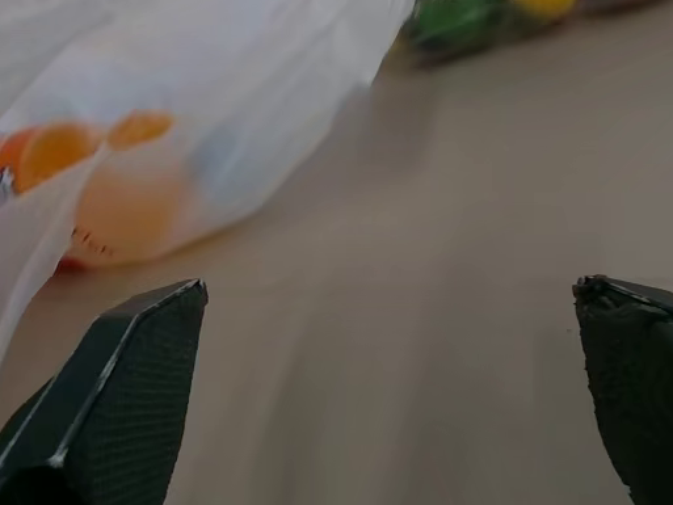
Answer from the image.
> distance from camera to the point at x=143, y=500? Use mm.
69 mm.
> Is the distance from the camera to the point at x=168, y=249 smaller than the distance from the camera to the orange bottle at x=25, y=169? (yes/no)
No.
> So how far away from us is the point at x=318, y=352 in this picture? Use mm.
161 mm.
> How far away does the point at x=83, y=357 sit from the point where this was shot? Use mm.
67 mm.
